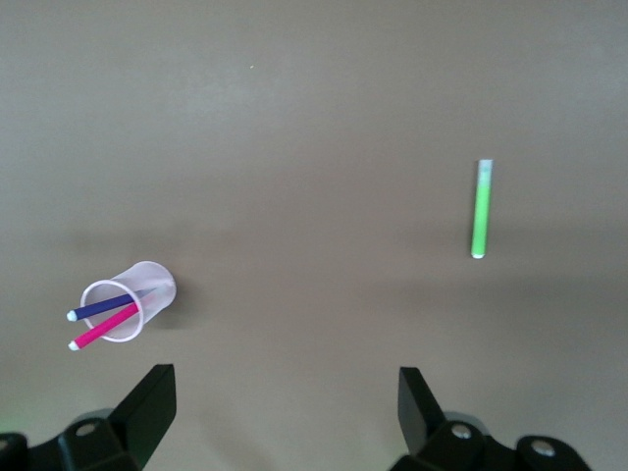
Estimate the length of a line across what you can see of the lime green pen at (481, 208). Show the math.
True span ≈ 13.3 cm
Opposite edges: (477, 258), (486, 159)
Span in the image = √((486 − 477)² + (258 − 159)²) = 99 px
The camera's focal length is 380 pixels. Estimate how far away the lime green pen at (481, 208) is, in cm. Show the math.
Depth = focal length × true span ÷ span in the image = 380 × 13.3 ÷ 99 = 51.1 cm
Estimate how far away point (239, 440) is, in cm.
65.3
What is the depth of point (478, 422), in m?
0.585
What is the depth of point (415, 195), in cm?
51.4
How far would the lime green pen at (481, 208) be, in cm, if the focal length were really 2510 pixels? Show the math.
Depth = focal length × true span ÷ span in the image = 2510 × 13.3 ÷ 99 = 337.2 cm
